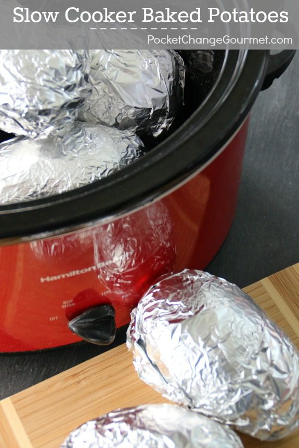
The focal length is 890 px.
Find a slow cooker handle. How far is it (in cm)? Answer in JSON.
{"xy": [277, 66], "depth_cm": 75.8}
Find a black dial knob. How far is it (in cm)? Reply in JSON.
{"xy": [95, 325], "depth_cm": 77.4}
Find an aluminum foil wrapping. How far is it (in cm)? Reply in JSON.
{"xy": [134, 89], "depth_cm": 75.6}
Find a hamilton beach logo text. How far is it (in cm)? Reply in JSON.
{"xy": [74, 272], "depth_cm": 72.5}
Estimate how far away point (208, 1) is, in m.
0.774
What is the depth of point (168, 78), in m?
0.769
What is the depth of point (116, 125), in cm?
77.6
